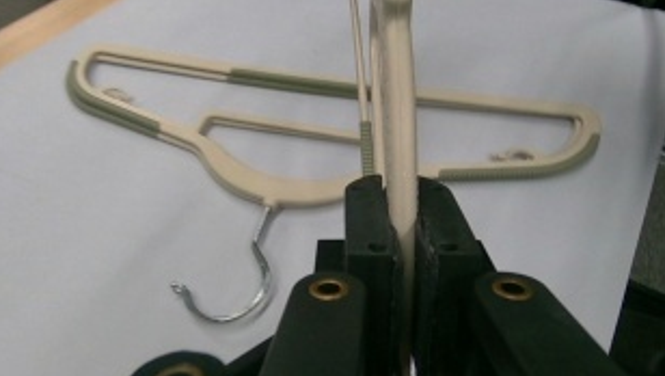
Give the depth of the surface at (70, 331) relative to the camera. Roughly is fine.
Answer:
around 25 cm
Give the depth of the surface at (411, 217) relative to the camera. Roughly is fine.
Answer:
around 9 cm
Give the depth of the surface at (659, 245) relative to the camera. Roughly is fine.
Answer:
around 101 cm
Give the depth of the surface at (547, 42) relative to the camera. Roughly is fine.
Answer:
around 40 cm
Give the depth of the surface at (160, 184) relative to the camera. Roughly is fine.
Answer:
around 32 cm
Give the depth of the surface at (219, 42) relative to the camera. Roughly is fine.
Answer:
around 42 cm
